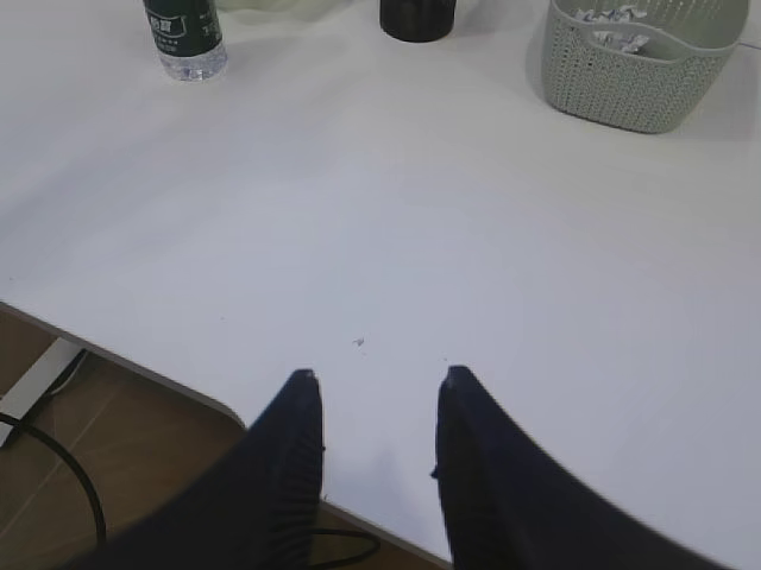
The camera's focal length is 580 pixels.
**In which direction and by how much should the end effector translate sideways to align with the basket at [637, 67], in cm?**
right 21.3

